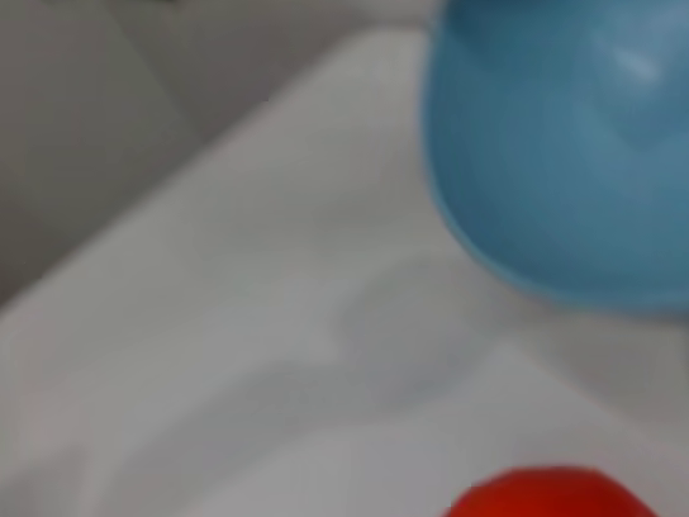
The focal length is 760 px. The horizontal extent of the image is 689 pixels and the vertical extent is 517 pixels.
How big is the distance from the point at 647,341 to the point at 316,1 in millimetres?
452

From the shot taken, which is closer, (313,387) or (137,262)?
(313,387)

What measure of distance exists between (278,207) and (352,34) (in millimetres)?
211

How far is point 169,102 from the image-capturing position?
1.02 metres

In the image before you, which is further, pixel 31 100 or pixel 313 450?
pixel 31 100

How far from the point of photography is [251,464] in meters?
0.39

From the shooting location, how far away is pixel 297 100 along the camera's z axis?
635 millimetres

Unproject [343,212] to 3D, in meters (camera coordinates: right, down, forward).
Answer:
(0.000, -0.030, 0.494)

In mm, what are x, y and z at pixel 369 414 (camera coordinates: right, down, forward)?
(12, 76, 374)

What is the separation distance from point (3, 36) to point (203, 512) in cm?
75.9

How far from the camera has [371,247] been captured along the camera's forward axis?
1.500ft

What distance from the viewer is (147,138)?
3.410 feet

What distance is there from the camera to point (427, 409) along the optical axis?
361 mm

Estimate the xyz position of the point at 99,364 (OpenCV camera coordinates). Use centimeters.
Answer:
(-15.9, 6.9, 50.6)

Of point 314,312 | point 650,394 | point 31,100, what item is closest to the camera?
point 650,394

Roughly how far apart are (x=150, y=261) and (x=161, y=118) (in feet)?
1.63

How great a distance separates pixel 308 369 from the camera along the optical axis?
414mm

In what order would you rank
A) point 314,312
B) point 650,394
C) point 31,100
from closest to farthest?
point 650,394 < point 314,312 < point 31,100

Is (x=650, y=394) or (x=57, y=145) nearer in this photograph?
(x=650, y=394)

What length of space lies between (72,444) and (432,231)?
24.5 centimetres

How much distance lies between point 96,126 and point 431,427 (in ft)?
2.63

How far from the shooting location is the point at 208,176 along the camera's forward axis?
0.62m

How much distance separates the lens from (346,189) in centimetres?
51.1
